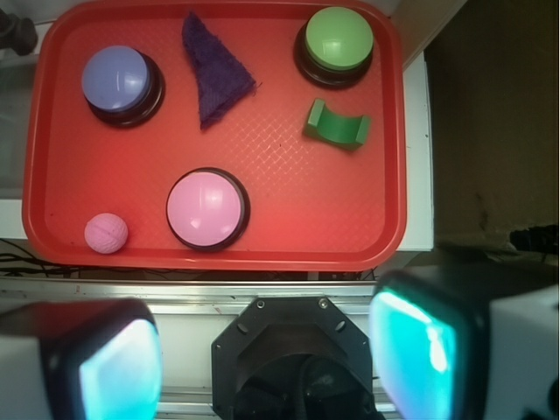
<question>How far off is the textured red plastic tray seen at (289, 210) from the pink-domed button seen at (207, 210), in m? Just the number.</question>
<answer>0.085</answer>
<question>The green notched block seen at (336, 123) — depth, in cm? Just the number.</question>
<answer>29.5</answer>
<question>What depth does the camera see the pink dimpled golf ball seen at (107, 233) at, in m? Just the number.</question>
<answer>0.273</answer>
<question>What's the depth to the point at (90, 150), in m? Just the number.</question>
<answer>0.304</answer>
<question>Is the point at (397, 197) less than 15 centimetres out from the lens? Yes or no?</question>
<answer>no</answer>
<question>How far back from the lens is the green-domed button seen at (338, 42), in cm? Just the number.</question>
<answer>28.6</answer>
